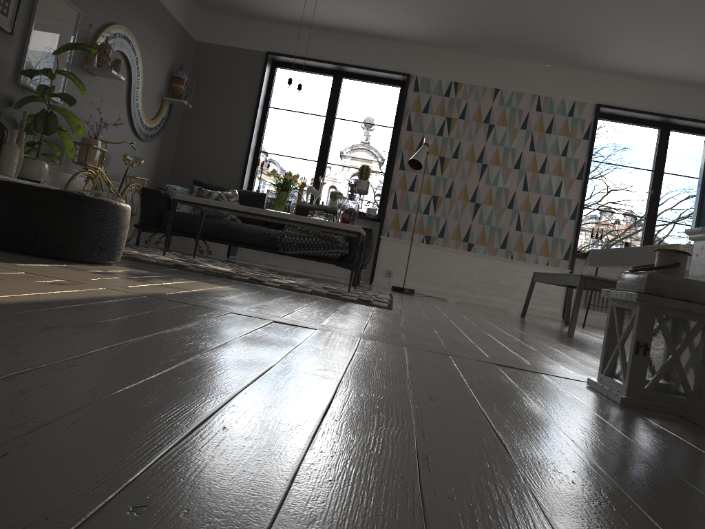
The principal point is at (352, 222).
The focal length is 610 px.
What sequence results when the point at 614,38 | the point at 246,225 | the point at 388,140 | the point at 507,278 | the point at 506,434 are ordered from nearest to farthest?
the point at 506,434 → the point at 246,225 → the point at 614,38 → the point at 507,278 → the point at 388,140

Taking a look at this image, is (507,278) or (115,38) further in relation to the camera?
(507,278)

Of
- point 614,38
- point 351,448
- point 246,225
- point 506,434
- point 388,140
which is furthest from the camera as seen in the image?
point 388,140

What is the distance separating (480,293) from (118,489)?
6.93 meters

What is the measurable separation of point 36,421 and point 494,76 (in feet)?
24.0

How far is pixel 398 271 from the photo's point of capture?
7370mm

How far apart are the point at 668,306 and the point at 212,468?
1.48m

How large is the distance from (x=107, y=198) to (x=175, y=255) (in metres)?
2.07

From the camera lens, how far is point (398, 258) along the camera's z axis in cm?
738

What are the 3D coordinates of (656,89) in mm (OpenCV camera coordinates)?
(3649, -1604, 7312)

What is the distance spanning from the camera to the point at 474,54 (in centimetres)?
748

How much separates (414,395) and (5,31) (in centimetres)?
426

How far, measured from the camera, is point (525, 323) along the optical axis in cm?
502

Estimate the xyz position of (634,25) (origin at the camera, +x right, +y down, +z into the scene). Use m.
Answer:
(2.75, -1.93, 5.94)

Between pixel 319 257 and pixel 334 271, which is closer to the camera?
pixel 319 257

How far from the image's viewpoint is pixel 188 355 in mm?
1326

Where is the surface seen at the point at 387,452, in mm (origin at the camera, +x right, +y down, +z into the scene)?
(51, 339, 901)

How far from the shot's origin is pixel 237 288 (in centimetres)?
322

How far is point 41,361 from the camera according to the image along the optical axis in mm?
1044

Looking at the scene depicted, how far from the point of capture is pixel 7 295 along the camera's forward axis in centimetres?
167

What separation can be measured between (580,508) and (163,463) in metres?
0.55

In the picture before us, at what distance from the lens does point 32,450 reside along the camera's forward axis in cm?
67

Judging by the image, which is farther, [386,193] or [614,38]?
[386,193]
